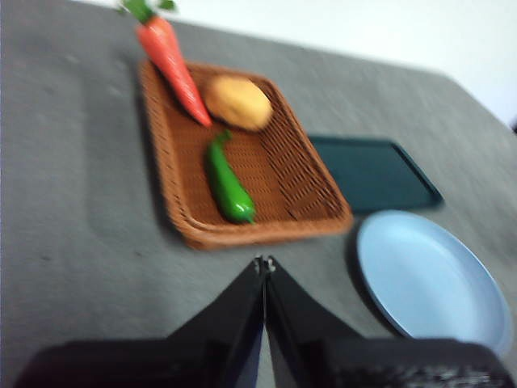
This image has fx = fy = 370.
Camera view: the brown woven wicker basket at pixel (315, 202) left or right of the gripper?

right

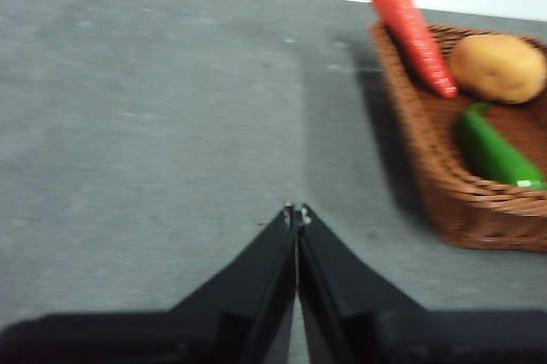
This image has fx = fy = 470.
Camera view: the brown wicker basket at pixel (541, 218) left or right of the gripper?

right

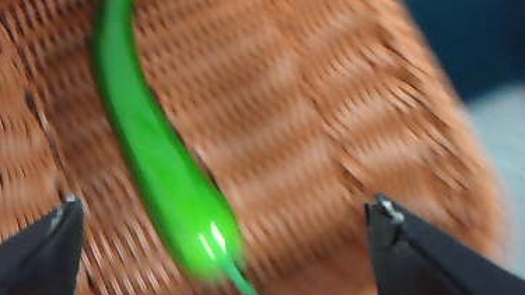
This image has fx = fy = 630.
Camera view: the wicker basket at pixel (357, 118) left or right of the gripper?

right

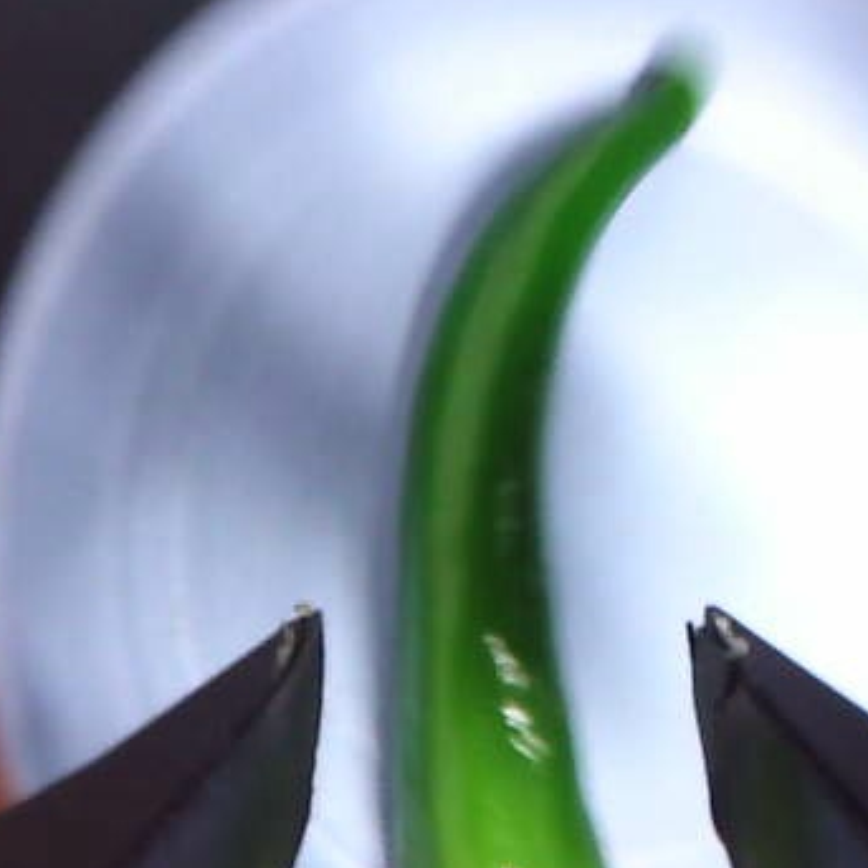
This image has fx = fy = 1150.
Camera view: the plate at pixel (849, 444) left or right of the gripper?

right

